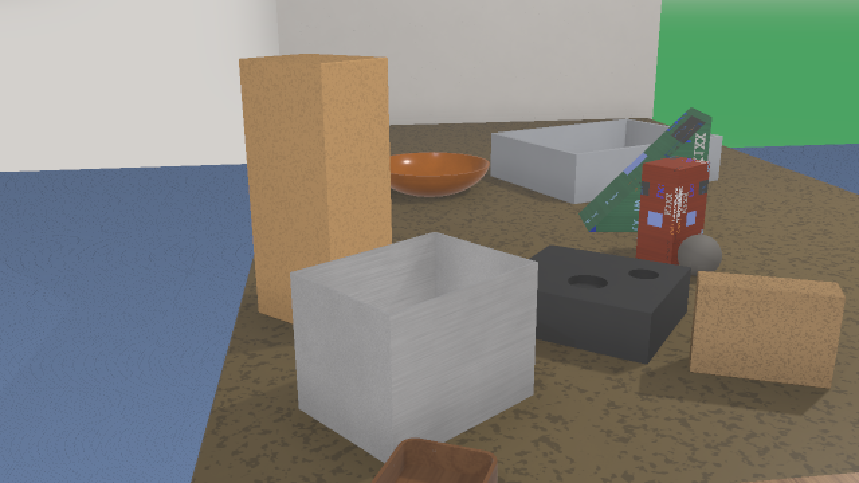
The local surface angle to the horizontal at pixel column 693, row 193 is 90 degrees.
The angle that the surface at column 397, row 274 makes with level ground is 90 degrees.
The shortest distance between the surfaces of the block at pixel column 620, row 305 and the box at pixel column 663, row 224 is 0.113 m.
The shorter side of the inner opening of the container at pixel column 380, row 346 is 0.098 m.
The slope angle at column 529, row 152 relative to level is 90 degrees.
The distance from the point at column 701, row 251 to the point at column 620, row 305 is 0.207 m.
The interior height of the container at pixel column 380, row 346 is 0.099 m.
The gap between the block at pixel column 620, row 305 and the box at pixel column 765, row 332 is 0.024 m.
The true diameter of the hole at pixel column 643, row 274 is 0.026 m.
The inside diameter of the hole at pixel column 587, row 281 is 0.034 m.
